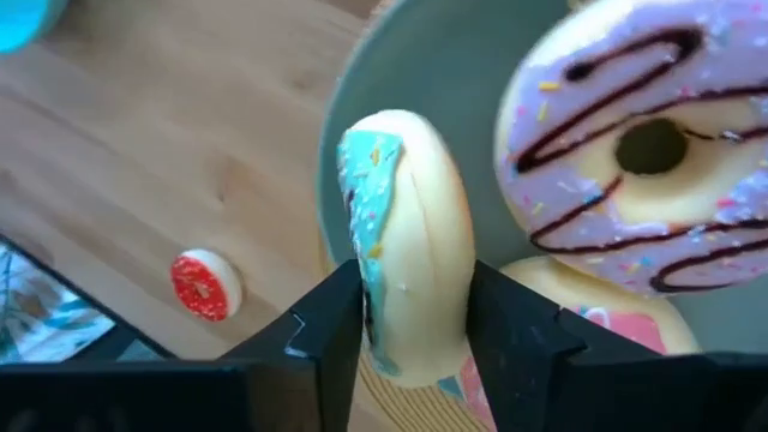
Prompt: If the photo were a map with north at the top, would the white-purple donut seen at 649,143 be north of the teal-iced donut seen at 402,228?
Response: yes

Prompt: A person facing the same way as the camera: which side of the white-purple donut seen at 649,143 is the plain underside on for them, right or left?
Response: left

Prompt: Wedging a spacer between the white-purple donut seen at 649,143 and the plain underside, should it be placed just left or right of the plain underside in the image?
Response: right

